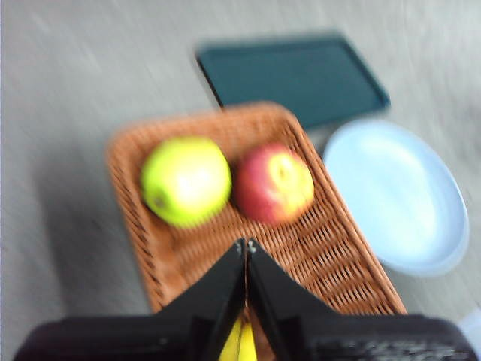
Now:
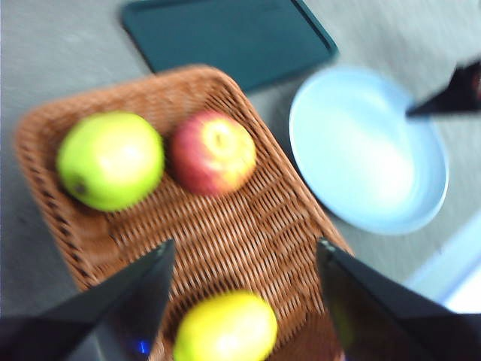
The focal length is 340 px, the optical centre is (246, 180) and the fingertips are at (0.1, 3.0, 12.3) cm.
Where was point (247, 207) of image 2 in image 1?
[296, 239]
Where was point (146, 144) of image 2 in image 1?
[217, 169]
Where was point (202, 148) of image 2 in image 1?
[267, 178]
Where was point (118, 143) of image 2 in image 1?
[196, 165]
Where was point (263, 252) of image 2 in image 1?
[308, 284]
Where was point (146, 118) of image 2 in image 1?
[218, 146]
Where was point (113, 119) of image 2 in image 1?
[191, 143]
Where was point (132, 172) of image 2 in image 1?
[205, 193]
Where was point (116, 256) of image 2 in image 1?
[178, 269]
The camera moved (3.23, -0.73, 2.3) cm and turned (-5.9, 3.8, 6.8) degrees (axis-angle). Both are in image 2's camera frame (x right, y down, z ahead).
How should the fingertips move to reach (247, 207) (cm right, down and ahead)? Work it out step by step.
Same point in image 1: (296, 239)
Lens distortion: small
Without the rotation = (296, 239) rotated by (5.9, -3.8, -6.8) degrees = (277, 198)
Disparity in x = 277 - 247 = 30 px
Pixels from centre = 277 - 246 = 31 px
Depth = (focal length * move right - pixels from centre * move ahead) / disparity = (340 * 3.23 - 31 * 2.3) / 30 = (1098.2 - 71.3) / 30 = 1026.9 / 30 = 34.2 cm
Right of the camera = (x - centre x) * depth / focal length = (247 - 246) * 34.2 / 340 = 0.1 cm
Down from the camera = (y - centre y) * depth / focal length = (207 - 180) * 34.2 / 340 = 2.7 cm
Offset = (right, down, depth) - fingertips = (0.1, 2.7, 34.2) - (0.1, 3.0, 12.3) = (0.0, -0.3, 21.9) cm
Between the fingers? no
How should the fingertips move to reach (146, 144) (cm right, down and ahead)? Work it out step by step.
Same point in image 1: (217, 169)
Lens distortion: small
Without the rotation = (217, 169) rotated by (5.9, -3.8, -6.8) degrees = (191, 138)
Disparity in x = 191 - 146 = 45 px
Pixels from centre = 191 - 246 = -55 px
Depth = (focal length * move right - pixels from centre * move ahead) / disparity = (340 * 3.23 - (-55) * 2.3) / 45 = (1098.2 - (-126.5)) / 45 = 1224.7 / 45 = 27.2 cm
Right of the camera = (x - centre x) * depth / focal length = (146 - 246) * 27.2 / 340 = -8.0 cm
Down from the camera = (y - centre y) * depth / focal length = (144 - 180) * 27.2 / 340 = -2.9 cm
Offset = (right, down, depth) - fingertips = (-8.0, -2.9, 27.2) - (0.1, 3.0, 12.3) = (-8.1, -5.9, 14.9) cm
Between the fingers? no
